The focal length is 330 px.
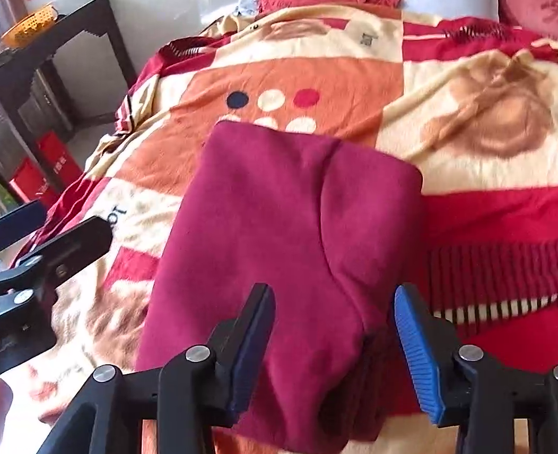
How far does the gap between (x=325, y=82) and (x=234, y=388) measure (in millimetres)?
375

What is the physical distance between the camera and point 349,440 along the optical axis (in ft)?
0.561

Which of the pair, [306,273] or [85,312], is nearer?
[306,273]

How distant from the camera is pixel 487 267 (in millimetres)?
223

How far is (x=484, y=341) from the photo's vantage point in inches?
7.58

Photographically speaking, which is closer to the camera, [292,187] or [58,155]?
[292,187]

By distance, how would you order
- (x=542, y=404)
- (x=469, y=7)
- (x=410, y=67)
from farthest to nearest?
(x=469, y=7)
(x=410, y=67)
(x=542, y=404)

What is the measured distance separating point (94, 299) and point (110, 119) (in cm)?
203.3

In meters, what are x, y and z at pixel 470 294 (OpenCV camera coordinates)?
(0.144, 0.055, 0.216)

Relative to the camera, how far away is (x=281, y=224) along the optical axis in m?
0.232

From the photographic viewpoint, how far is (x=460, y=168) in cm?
28.0

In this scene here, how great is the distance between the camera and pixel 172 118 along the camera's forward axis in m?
0.450

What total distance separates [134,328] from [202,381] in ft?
0.797

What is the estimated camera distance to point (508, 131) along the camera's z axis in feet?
0.877

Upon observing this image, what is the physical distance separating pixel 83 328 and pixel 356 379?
0.281 m

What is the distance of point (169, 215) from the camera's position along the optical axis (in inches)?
13.92

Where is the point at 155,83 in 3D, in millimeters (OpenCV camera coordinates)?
(-224, -240, 501)

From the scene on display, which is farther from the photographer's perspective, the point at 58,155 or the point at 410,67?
the point at 58,155

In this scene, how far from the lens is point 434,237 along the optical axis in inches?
9.97

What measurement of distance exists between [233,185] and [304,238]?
8.1cm

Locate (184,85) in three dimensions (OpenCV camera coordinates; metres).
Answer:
(-0.161, -0.224, 0.483)

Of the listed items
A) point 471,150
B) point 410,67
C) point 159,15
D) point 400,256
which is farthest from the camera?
point 159,15

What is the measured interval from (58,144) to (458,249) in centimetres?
175.6
